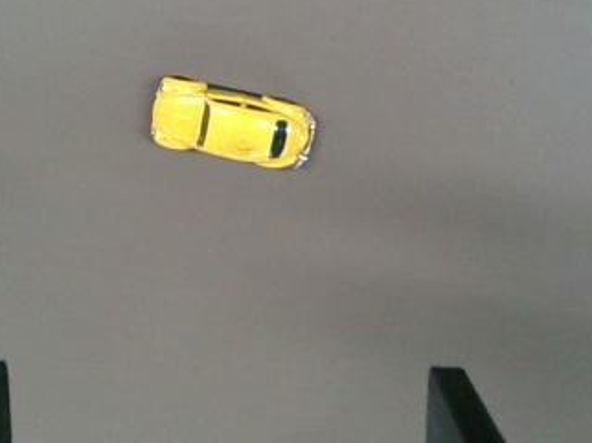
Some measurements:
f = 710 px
Where is the yellow beetle car relative to my fingertips, in my own frame? Answer in cm. Round it. Answer: It's 2 centimetres left, 3 centimetres up and 30 centimetres forward.
